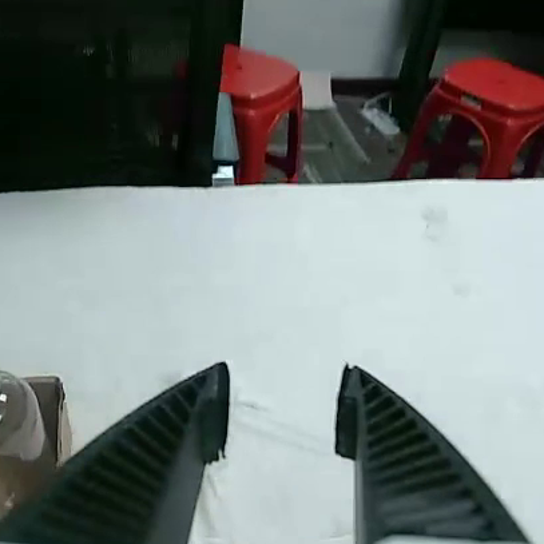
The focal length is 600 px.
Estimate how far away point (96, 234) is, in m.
0.451
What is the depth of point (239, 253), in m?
0.451
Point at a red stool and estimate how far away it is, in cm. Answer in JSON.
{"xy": [491, 98], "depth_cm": 148.7}
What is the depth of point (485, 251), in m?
0.484
